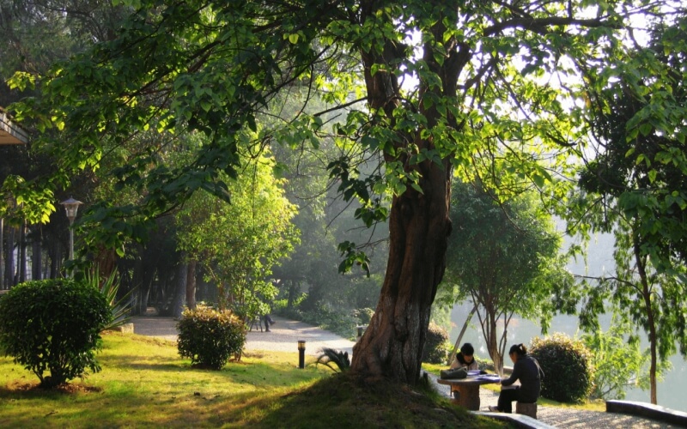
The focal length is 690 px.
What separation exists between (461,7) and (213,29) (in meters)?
3.00

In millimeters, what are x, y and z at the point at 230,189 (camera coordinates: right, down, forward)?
(-3290, -738, 19984)

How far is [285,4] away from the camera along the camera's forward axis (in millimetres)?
7949

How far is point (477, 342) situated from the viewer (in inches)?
2771

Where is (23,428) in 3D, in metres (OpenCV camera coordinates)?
(-3.71, 2.49, 7.96)

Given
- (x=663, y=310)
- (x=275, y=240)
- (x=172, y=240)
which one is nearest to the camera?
(x=663, y=310)

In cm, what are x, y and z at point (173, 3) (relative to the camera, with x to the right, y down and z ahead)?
(-194, -242, 784)

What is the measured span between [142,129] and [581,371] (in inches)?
542

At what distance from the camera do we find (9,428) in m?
7.94

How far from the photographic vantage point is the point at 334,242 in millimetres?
47094

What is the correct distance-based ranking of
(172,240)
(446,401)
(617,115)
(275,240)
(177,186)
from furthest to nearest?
(172,240), (275,240), (617,115), (446,401), (177,186)

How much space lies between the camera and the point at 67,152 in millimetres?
8195

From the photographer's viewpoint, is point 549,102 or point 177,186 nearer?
point 177,186

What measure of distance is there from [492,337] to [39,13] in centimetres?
1761

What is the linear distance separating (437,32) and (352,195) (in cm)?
309

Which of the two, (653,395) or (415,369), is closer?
(415,369)

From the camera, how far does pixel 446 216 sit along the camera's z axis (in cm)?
904

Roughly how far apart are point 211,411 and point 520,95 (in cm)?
677

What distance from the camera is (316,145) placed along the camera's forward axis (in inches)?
237

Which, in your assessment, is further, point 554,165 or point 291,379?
point 291,379

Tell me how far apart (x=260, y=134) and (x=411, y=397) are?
3.62 metres

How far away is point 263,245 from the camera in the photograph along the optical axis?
19031mm

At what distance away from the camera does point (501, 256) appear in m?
21.2
